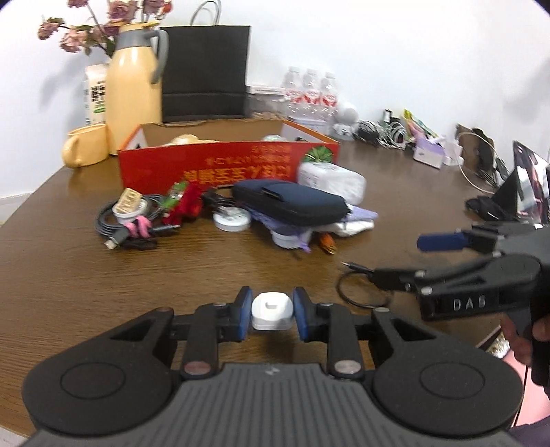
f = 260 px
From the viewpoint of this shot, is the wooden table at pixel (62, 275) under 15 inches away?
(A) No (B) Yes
B

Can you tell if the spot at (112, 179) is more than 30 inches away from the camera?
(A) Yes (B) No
B

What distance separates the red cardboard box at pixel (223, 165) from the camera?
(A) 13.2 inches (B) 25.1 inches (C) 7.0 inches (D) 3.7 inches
A

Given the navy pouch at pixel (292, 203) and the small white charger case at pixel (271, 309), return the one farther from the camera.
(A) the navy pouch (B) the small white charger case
A

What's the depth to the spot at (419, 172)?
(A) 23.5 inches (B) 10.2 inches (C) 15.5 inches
A

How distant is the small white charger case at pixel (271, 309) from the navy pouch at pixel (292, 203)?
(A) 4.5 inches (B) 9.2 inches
A

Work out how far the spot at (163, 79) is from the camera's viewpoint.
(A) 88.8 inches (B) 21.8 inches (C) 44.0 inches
B

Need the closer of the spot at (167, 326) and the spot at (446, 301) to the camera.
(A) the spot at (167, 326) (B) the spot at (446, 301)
A

